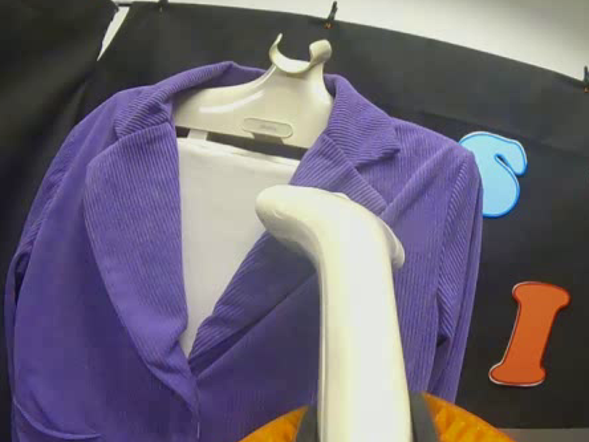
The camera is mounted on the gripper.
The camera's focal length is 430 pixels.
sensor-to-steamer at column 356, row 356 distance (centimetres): 12.6
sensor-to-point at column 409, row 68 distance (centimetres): 114.1
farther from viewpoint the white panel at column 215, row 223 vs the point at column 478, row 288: point at column 478, row 288
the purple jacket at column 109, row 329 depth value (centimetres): 33.9
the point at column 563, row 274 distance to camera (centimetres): 95.6
